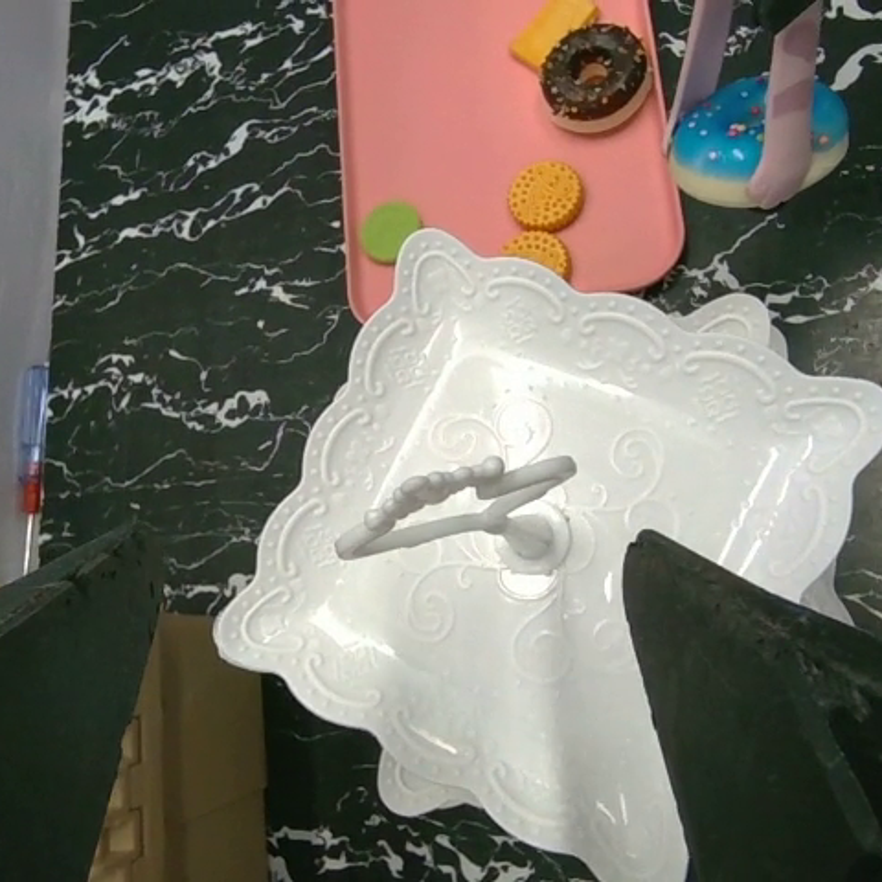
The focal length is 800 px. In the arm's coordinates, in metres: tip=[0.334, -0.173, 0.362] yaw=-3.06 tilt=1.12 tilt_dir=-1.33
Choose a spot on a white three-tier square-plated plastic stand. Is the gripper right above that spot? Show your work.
White three-tier square-plated plastic stand: at (667, 441)
Going straight down, the gripper lands at: (484, 570)
Offset right in the image ≈ 0.050 m
Offset up in the image ≈ 0.034 m
Image right, in the arm's axes = (cos(yaw), sin(yaw)) = (cos(-3.06), sin(-3.06)) = (-0.997, -0.082)
Image up, in the arm's axes = (-sin(yaw), cos(yaw)) = (0.082, -0.997)
Move = offset right × image right + offset up × image up = 0.050 × (-0.997, -0.082) + 0.034 × (0.082, -0.997) = (-0.047, -0.038) m
New position = tip + move = (0.334, -0.173) + (-0.047, -0.038) = (0.287, -0.211) m
Length of the move = √((-0.047)² + (-0.038)²) = 0.060 m
Lined up (within 0.02 m)? 0.060 ≥ 0.02, so no
